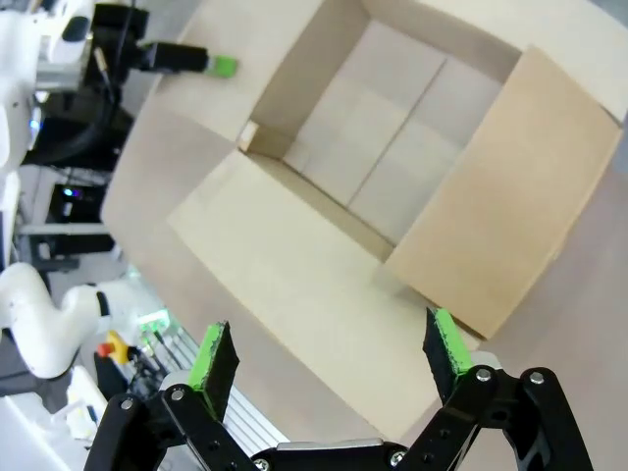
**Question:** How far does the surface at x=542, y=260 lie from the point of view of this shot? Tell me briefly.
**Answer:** 27.5 centimetres.

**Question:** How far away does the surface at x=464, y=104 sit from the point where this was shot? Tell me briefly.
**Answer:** About 42.2 centimetres from the camera.

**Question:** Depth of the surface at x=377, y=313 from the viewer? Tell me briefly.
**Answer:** Roughly 35.4 centimetres from the viewpoint.

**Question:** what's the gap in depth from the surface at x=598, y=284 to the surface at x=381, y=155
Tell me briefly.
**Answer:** Roughly 15.3 centimetres farther from the camera.

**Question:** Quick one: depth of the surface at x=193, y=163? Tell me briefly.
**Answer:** About 70.2 centimetres from the camera.

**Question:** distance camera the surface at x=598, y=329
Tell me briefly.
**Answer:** It's about 32.7 centimetres away.

